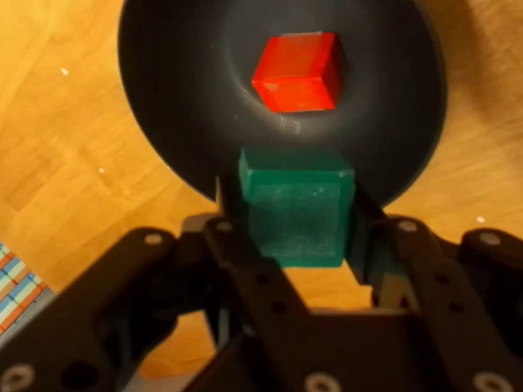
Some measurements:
Input: Set the gripper width for the orange block at <297, 72>: how wide is it?
(a) 4.8 cm (b) 9.7 cm
Output: (a)
Input: gripper aperture needed for the green block at <300, 220>?
(a) 3.4 cm (b) 5.5 cm
Output: (a)
Input: Depth-wise, which is further back, the orange block at <297, 72> or the green block at <300, 220>?
(a) the green block (b) the orange block
Output: (b)
